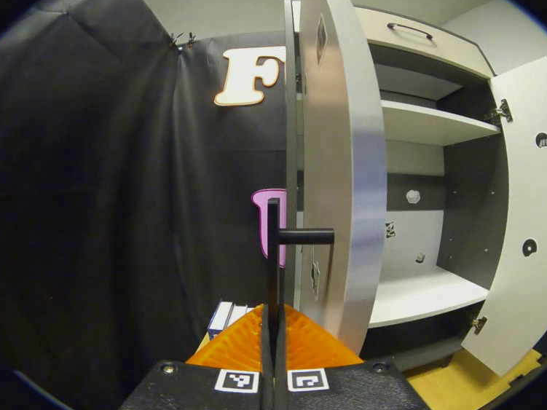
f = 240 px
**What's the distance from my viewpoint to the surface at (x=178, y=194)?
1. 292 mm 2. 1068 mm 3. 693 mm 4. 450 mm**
3

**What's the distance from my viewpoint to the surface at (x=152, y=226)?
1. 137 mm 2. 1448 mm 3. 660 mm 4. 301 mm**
3

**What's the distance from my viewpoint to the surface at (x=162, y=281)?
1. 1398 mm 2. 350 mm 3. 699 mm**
3

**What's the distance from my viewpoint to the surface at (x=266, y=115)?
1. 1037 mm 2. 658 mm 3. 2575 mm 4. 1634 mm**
2

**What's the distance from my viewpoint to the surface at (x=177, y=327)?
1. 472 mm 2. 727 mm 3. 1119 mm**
2

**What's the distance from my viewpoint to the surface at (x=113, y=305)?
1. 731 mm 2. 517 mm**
2

